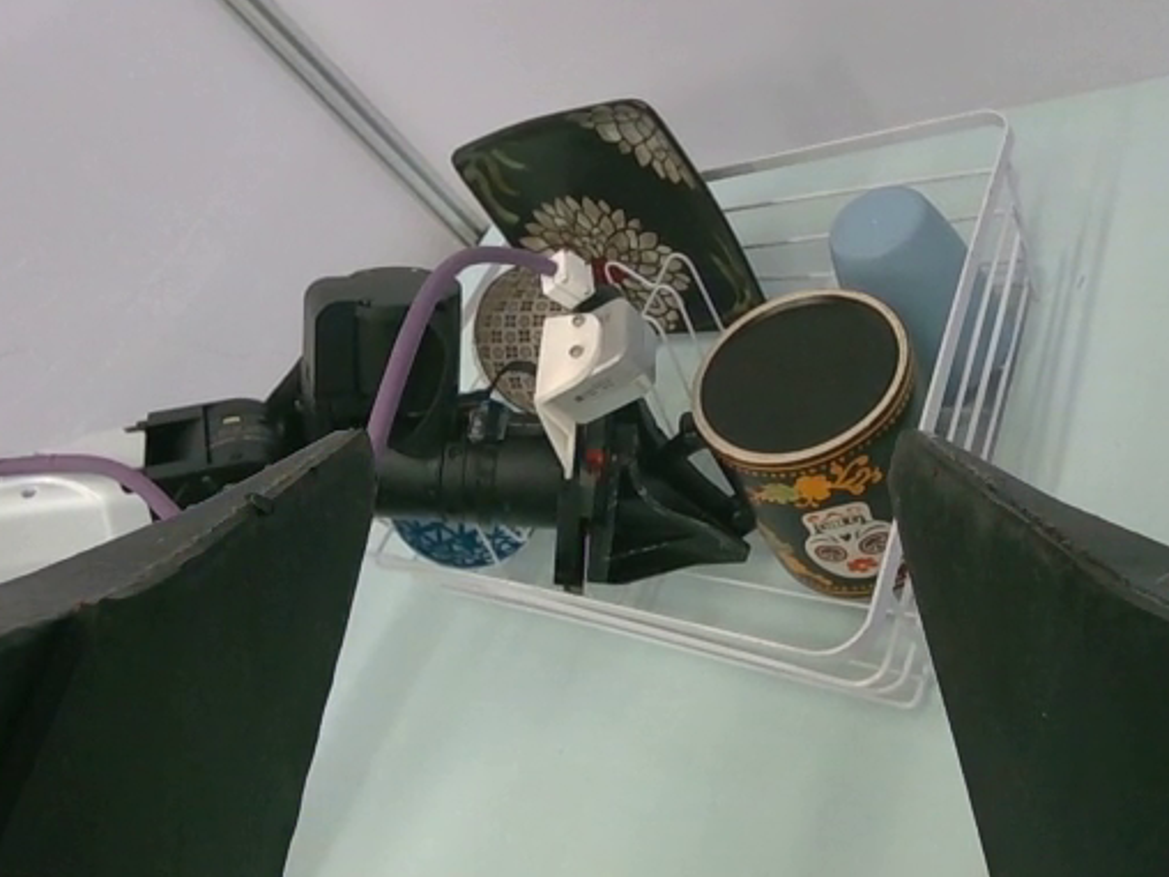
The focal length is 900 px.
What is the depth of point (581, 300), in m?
0.393
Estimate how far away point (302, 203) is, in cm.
95.2
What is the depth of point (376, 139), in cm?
99.4
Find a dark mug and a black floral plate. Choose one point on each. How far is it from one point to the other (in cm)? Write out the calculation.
Dark mug: pixel (804, 390), depth ~ 39.9 cm
Black floral plate: pixel (594, 182), depth ~ 61.5 cm
Offset across the image ~ 16.6 cm
Depth offset = 61.5 - 39.9 = 21.6 cm
Distance = sqrt(offset across the image**2 + depth offset**2) = sqrt(16.6**2 + 21.6**2) = 27.2 cm
